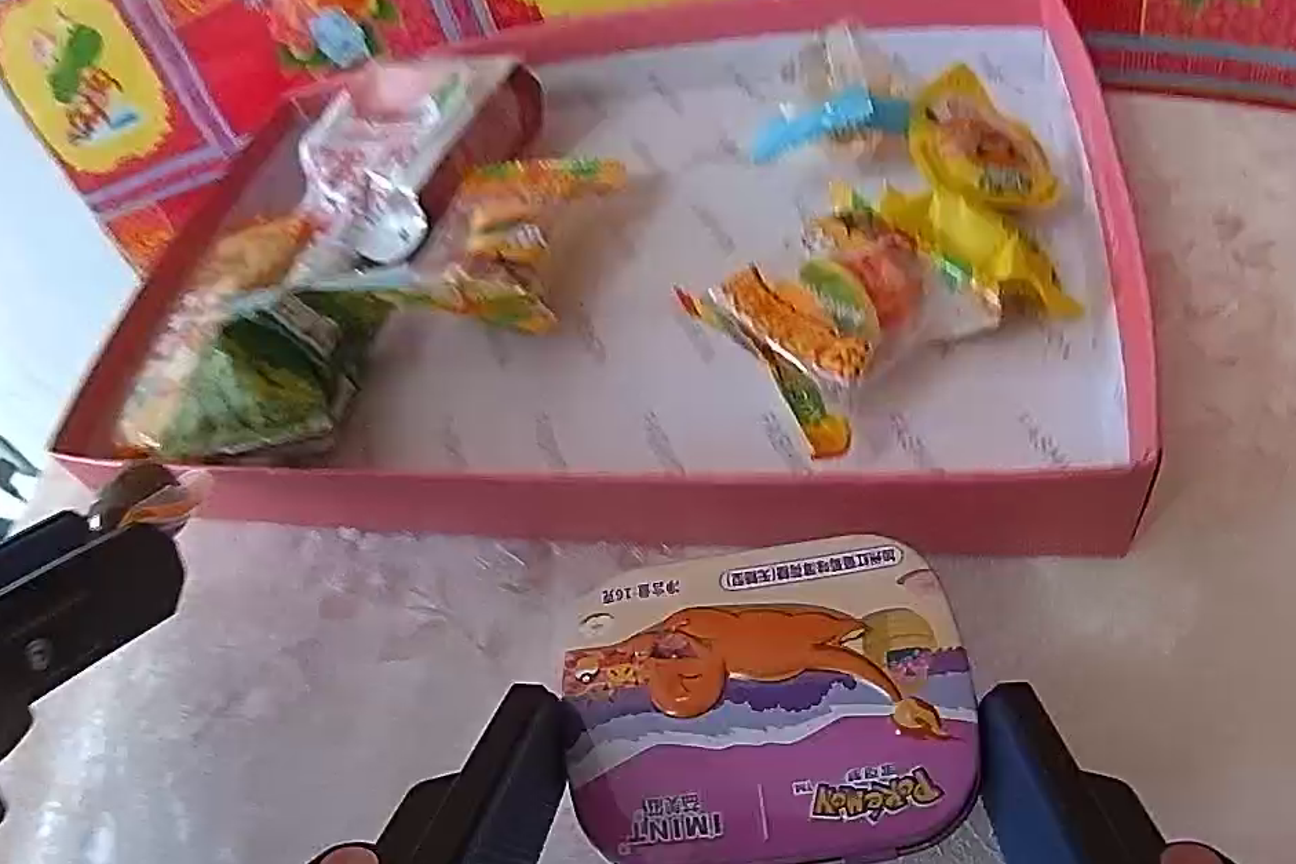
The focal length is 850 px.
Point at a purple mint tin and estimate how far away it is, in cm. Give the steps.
Position in the image: (776, 728)
Opposite edges: (571, 739), (972, 683)
Apparent span = sqrt((972 - 571)^2 + (739 - 683)^2) = 405 px
Physical span: about 5.6 cm
Distance = focal length * physical span / apparent span = 850 * 5.6 / 405 = 11.8 cm
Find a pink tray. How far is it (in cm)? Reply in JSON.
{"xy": [665, 507], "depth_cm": 14.4}
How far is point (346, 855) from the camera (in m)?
0.07
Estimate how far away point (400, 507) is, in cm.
16.1
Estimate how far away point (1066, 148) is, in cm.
19.6
